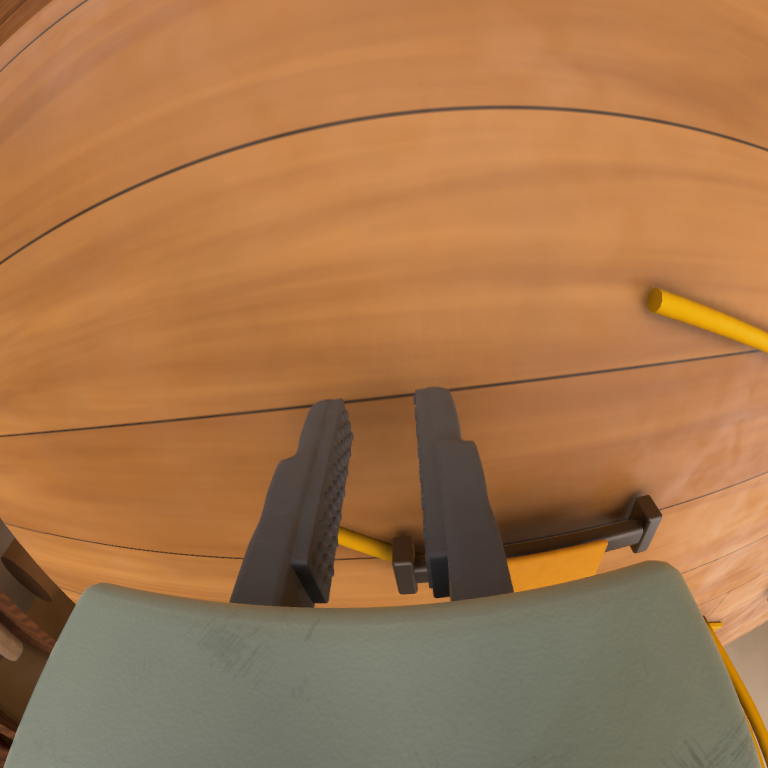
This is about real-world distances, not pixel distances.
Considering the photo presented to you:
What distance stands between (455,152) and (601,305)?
7.7 cm

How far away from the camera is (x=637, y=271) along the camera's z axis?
0.390 feet

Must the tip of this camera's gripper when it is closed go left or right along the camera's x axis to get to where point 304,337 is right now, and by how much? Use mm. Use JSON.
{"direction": "left", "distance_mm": 29}

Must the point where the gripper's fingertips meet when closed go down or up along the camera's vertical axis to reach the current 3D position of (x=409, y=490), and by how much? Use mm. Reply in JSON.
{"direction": "down", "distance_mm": 48}

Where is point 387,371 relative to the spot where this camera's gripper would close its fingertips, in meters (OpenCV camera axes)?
(0.001, -0.005, 0.007)

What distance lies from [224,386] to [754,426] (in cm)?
28.6

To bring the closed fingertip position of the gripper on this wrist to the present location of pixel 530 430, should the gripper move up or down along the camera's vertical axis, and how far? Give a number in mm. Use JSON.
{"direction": "down", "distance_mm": 19}

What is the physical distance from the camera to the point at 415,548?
0.625ft

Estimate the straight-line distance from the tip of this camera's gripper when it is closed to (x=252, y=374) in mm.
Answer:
52

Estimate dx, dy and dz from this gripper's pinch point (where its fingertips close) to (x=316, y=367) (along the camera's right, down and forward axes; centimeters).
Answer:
(-2.5, -0.7, 0.7)

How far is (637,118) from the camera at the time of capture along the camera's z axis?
0.09m

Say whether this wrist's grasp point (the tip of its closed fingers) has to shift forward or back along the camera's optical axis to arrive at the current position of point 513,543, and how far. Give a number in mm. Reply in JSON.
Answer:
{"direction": "forward", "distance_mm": 54}

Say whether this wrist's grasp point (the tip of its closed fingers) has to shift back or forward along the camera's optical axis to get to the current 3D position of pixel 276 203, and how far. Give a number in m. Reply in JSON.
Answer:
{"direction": "back", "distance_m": 0.021}

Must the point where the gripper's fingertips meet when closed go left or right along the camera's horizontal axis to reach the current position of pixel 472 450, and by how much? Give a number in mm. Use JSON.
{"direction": "right", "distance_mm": 20}

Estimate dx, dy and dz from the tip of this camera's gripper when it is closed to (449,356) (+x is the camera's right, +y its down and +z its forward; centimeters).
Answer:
(2.4, -1.1, 0.3)

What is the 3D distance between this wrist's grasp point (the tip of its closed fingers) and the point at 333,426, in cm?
3.7

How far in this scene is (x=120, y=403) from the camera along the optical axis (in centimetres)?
15.3

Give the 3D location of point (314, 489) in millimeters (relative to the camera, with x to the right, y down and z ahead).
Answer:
(-15, 23, 81)

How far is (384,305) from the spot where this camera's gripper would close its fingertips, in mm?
28

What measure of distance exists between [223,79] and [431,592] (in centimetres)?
27.3
